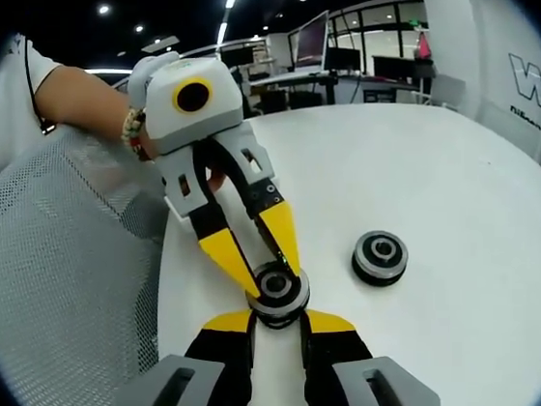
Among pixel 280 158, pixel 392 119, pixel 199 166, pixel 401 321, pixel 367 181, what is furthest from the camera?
pixel 392 119

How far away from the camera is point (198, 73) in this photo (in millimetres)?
110

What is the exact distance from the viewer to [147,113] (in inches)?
4.41

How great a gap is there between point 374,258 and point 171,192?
14.8 cm

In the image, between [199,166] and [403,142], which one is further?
[403,142]

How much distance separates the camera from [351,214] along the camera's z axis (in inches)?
7.41

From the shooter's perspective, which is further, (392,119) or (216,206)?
(392,119)

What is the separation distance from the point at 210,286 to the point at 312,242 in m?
0.09

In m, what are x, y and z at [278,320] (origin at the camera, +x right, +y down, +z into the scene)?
(0.004, 0.071, 0.109)

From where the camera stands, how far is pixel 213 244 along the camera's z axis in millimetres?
116

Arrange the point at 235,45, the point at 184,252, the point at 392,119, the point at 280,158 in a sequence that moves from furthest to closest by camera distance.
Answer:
the point at 235,45 > the point at 392,119 > the point at 280,158 > the point at 184,252

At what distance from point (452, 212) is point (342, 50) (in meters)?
2.82

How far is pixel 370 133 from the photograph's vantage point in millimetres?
358

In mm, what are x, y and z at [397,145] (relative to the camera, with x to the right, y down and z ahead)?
(228, -107, 307)

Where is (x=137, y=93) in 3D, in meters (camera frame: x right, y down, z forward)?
(-0.103, -0.085, 0.116)

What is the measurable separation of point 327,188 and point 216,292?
0.531 feet

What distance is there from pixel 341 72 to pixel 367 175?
107.24 inches

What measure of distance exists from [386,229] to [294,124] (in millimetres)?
357

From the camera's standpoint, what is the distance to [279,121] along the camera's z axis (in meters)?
0.49

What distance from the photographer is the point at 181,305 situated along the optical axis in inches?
5.29

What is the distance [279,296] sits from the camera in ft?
0.37

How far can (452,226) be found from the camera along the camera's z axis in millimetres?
147

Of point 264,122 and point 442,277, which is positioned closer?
point 442,277
